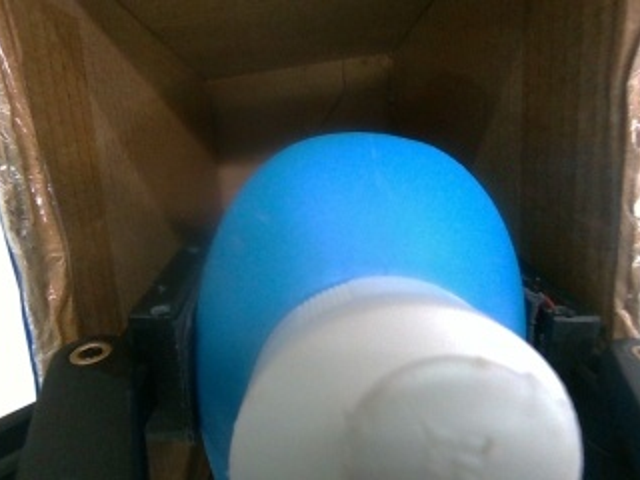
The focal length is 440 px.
distance from camera to the blue bottle seen at x=365, y=263? Roughly is fine.
I'd estimate 7cm.
In terms of depth, which comes first from the camera: the spot at x=133, y=209 or the spot at x=267, y=135?
The spot at x=133, y=209, by the look of it.
Camera-to-spot at x=11, y=225 range? Roughly is fine.
Approximately 6cm.
How far away from the viewer does the spot at x=507, y=27 sit? Roughly is fine.
About 8cm from the camera.
